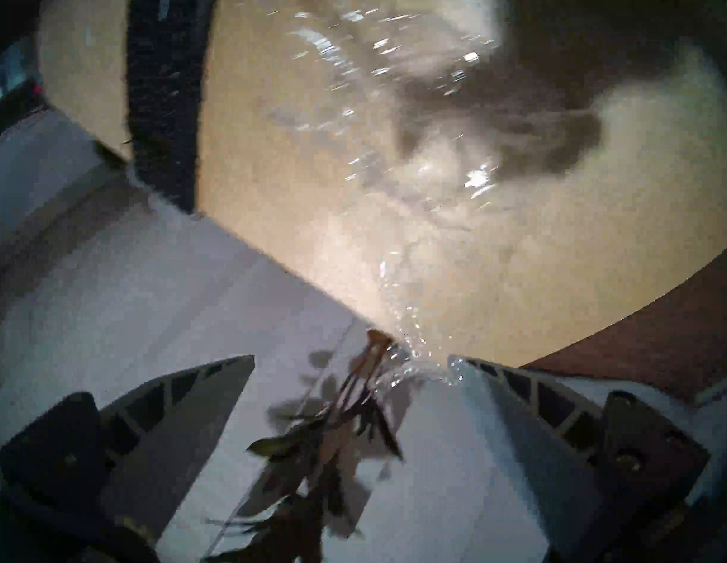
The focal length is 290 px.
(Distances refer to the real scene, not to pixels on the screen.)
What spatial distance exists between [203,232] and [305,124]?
169.2 cm

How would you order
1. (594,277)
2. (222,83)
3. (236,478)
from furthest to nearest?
(236,478) → (222,83) → (594,277)

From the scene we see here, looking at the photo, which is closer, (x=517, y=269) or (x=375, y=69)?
(x=375, y=69)

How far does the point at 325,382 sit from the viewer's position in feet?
4.893

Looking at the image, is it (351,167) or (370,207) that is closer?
(351,167)

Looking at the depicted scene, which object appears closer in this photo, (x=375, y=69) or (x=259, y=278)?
(x=375, y=69)

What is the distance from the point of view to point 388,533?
1.331 metres

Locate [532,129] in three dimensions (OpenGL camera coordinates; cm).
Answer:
(12.9, 11.6, -20.2)

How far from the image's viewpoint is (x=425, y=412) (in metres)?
1.758

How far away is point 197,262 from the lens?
5.187 ft

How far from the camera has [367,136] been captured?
0.869 feet

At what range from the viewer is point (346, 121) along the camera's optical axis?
263 millimetres

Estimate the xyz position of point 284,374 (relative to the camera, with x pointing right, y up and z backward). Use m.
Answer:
(-0.454, -0.537, -1.623)

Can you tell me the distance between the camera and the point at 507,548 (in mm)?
1296

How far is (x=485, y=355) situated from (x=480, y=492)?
1775mm

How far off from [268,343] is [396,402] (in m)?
0.816

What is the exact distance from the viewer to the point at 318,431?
4.158 feet

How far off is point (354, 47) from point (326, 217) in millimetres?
187

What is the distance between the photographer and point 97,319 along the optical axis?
1231 mm

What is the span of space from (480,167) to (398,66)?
0.107 metres

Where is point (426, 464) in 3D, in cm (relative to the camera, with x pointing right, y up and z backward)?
(37.2, -107.1, -159.2)

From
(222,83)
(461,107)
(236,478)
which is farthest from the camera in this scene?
(236,478)

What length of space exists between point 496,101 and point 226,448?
169.0 cm
